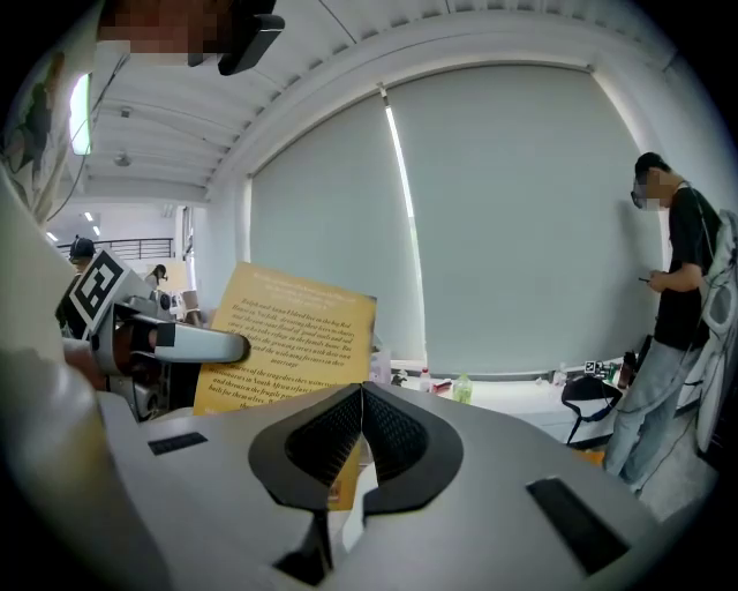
The distance from the camera to point (x=422, y=233) is 1.007 meters.
Ranking point (x=322, y=215) and point (x=339, y=318) by depth, the farther comes out as point (x=322, y=215).
From where the picture was taken, point (x=256, y=174) is about 1.646 meters away.
The distance from the camera to point (x=250, y=180) is 1.579 meters.
Between point (x=439, y=384) and point (x=370, y=202), the lens is nearest to point (x=439, y=384).
